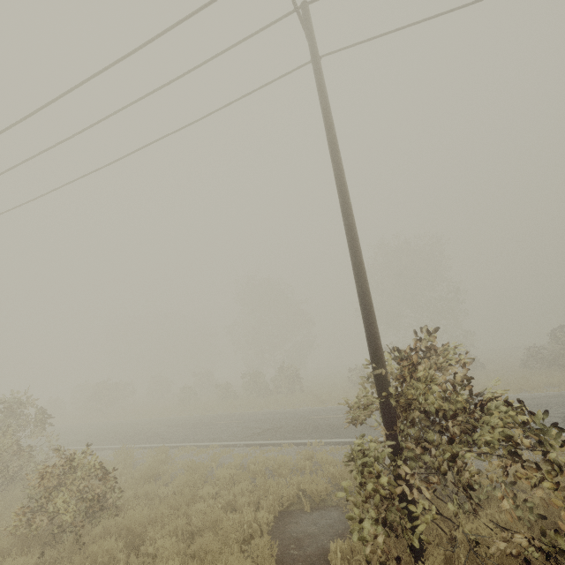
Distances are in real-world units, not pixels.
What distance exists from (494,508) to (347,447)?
550 centimetres

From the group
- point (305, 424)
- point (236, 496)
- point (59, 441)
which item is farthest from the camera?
point (59, 441)

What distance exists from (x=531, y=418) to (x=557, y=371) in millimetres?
23657

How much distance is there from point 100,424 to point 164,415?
15.5ft

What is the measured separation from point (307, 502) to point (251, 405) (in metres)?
16.9

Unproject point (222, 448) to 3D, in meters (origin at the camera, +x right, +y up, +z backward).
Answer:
(-2.57, -7.18, -12.20)

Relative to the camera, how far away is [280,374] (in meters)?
26.0

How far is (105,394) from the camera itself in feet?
95.2

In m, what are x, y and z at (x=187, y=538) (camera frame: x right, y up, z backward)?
(-2.12, -5.73, -6.31)

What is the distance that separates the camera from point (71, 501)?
6.09 m

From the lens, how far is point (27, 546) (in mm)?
6188

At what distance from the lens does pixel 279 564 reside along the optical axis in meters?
5.24

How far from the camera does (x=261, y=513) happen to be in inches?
247

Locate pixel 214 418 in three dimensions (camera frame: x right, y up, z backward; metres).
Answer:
(-4.42, -8.80, -18.23)

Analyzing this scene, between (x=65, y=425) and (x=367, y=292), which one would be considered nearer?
(x=367, y=292)

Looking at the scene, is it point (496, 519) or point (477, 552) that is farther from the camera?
point (496, 519)

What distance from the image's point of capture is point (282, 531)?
247 inches

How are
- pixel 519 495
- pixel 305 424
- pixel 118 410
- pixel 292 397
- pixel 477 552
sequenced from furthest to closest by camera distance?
1. pixel 118 410
2. pixel 292 397
3. pixel 305 424
4. pixel 519 495
5. pixel 477 552

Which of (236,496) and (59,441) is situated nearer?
(236,496)

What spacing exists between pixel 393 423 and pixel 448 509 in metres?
2.61

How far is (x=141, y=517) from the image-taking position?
6230mm
